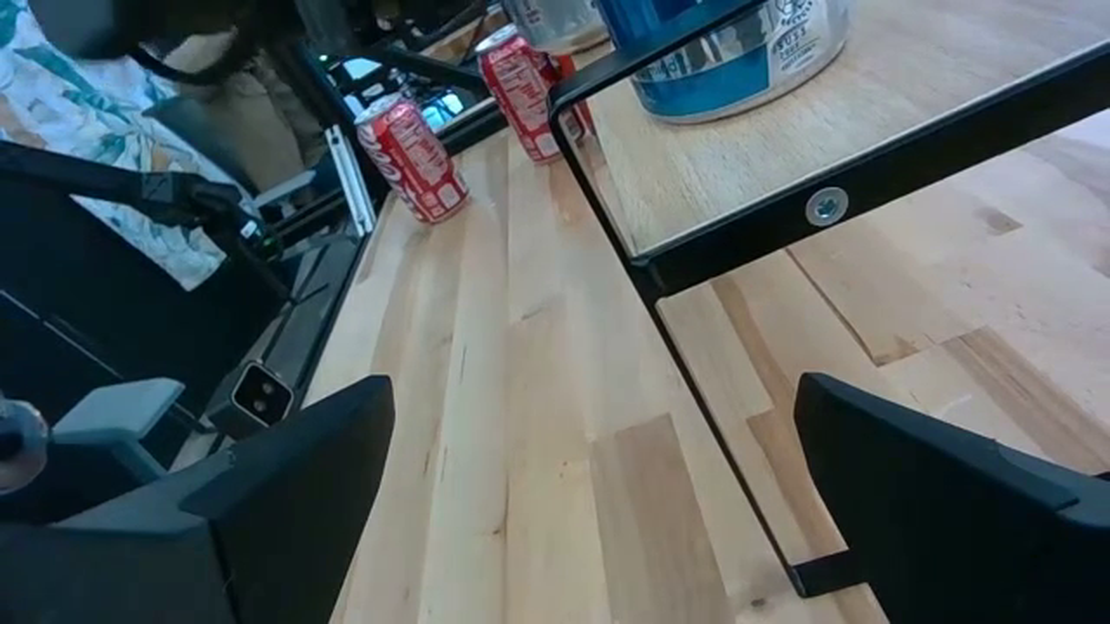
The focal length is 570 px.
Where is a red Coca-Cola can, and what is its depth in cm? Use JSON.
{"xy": [399, 139], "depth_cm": 55.6}
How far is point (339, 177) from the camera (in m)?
0.800
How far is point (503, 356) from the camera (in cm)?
37.5
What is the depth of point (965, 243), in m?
0.263
